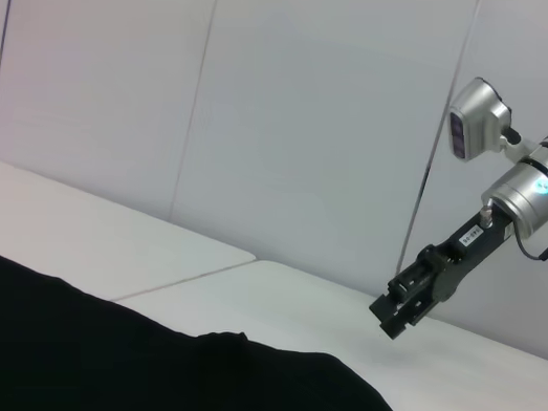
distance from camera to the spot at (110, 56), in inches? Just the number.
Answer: 39.4
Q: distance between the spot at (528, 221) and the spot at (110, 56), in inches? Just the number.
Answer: 26.9
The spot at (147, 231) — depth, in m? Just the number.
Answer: 0.903
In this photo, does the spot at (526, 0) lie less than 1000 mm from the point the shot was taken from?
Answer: yes
